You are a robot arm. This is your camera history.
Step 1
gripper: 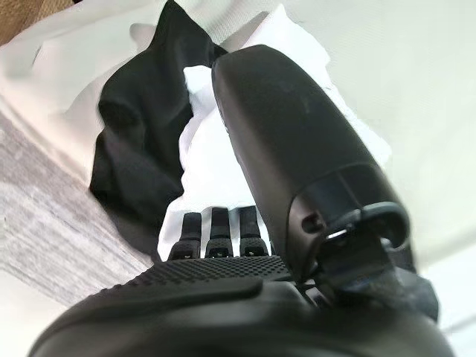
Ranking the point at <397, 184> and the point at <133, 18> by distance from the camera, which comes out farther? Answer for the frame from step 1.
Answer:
The point at <397, 184>
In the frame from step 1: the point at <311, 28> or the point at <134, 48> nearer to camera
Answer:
The point at <311, 28>
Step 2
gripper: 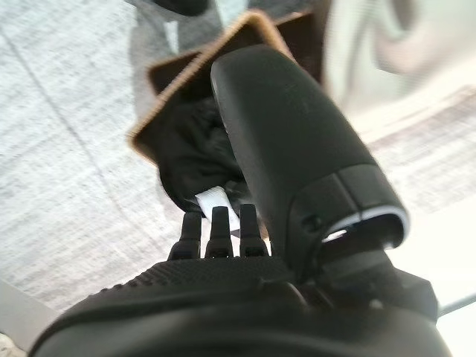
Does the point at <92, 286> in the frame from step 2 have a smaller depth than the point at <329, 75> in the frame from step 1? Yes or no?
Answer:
No
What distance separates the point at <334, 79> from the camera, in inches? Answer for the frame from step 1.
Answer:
8.7 in
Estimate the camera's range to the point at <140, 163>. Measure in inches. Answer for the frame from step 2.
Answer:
28.7 in
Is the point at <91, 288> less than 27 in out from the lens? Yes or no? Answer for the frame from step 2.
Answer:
No
